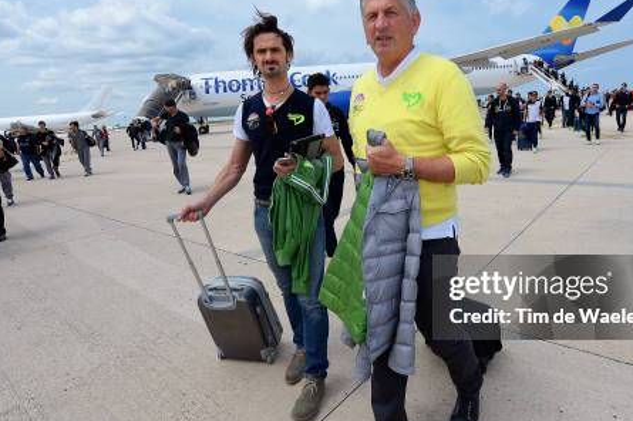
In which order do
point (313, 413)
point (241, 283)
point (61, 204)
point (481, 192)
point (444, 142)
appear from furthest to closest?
point (61, 204) > point (481, 192) > point (241, 283) > point (313, 413) > point (444, 142)

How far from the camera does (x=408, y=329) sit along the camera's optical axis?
152cm

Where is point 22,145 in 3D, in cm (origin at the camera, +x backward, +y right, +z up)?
(-1299, -879, 197)

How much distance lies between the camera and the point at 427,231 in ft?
5.07

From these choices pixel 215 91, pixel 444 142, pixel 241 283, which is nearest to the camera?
pixel 444 142

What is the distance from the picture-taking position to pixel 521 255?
142 inches

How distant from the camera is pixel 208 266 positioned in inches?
167

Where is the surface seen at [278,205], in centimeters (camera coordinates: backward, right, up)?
(-204, -19, 3)

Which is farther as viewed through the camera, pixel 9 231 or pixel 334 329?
pixel 9 231

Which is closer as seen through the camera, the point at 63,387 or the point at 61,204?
the point at 63,387

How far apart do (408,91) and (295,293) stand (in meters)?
1.29

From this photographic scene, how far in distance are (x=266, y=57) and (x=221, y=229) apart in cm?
379

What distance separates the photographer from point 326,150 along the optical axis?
222cm

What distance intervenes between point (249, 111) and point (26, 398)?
2.13 metres

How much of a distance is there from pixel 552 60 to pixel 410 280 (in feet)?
119

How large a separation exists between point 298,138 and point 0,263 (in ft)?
15.8

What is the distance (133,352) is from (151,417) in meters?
0.76

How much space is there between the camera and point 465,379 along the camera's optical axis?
1.76 meters

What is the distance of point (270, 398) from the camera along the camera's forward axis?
2274mm

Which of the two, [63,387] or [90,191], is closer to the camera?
[63,387]

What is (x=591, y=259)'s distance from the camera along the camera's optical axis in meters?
3.37

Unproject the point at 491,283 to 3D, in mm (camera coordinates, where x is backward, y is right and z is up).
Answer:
(-3202, 1441, -600)

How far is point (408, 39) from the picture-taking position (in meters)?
1.48
